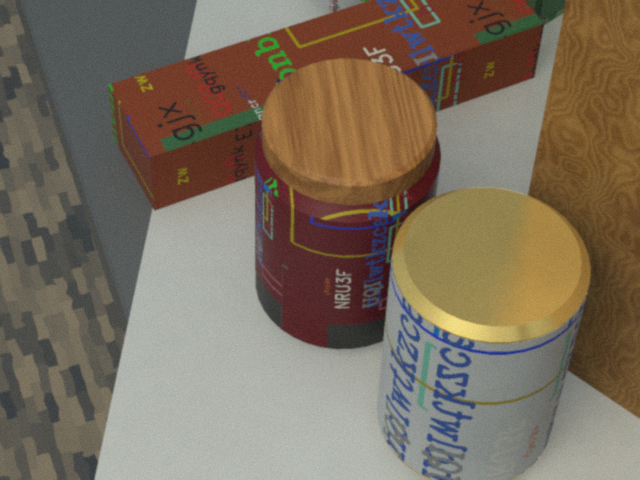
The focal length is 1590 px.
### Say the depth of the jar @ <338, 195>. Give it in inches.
~24.2 in

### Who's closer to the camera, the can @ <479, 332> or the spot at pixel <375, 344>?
the can @ <479, 332>

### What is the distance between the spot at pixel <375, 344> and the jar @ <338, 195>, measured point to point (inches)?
~4.2 in

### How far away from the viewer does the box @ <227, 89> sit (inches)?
~29.2 in

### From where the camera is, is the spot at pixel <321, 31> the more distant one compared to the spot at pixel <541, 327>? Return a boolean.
true

